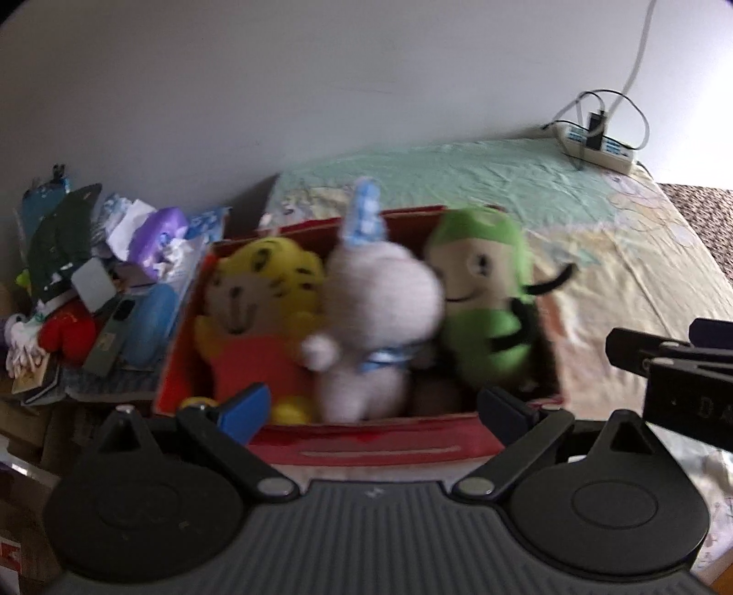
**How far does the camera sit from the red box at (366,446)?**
212 mm.

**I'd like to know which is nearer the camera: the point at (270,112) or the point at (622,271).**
The point at (622,271).

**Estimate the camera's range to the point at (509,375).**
192 mm.

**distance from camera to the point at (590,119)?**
450 mm.

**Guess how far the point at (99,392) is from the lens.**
411 mm.

